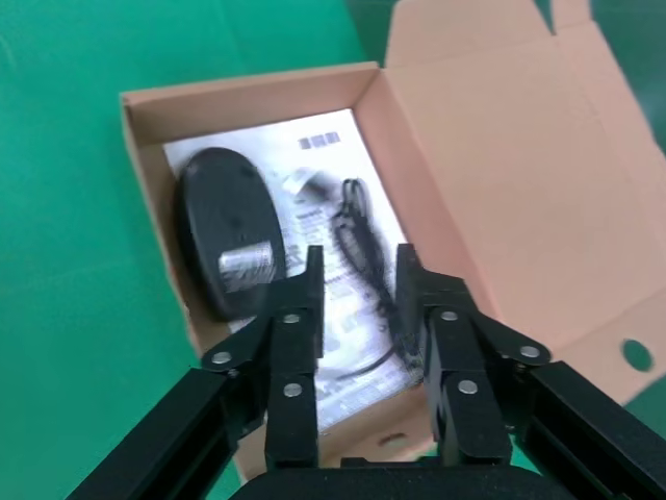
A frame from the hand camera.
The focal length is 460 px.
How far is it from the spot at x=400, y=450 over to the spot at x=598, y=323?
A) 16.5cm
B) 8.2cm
A
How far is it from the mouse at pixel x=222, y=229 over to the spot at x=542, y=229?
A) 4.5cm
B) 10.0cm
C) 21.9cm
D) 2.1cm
C
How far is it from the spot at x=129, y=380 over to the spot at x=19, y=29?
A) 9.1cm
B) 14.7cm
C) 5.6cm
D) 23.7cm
D
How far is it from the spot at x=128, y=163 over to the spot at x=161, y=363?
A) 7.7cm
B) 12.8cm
B
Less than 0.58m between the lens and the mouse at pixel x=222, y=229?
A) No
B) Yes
B
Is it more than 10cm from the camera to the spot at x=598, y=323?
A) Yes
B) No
A
